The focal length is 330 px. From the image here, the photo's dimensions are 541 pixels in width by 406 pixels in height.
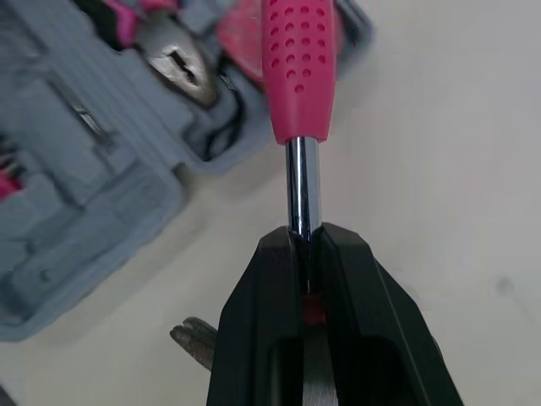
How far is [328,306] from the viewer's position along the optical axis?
0.075m

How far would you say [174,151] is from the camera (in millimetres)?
171

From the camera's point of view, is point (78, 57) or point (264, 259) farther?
point (78, 57)

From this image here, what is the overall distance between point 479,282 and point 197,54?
191 millimetres

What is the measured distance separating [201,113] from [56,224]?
0.311 feet

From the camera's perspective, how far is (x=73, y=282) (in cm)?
16.3

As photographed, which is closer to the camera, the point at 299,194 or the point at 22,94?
the point at 299,194

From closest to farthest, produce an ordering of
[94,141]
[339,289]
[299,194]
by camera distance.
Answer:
[339,289], [299,194], [94,141]

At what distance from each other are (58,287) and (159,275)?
4.9 cm

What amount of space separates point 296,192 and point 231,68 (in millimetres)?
110

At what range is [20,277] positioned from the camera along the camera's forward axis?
17.2 centimetres

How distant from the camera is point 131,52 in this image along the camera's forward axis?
6.80 inches

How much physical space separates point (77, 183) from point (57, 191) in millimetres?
11

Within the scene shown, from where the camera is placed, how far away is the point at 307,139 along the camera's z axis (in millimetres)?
96

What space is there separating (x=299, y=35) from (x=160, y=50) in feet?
0.350

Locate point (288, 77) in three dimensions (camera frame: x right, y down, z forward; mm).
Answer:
(5, -37, 97)

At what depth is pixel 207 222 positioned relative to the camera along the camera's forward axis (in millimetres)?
177

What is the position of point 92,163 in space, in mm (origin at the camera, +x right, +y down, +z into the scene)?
(-92, -21, 171)

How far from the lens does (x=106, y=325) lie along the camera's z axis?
0.173 m

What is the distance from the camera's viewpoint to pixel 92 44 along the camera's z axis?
17.2 centimetres

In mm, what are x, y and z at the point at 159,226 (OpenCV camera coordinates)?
(-58, 11, 173)

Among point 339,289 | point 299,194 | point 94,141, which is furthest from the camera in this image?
point 94,141
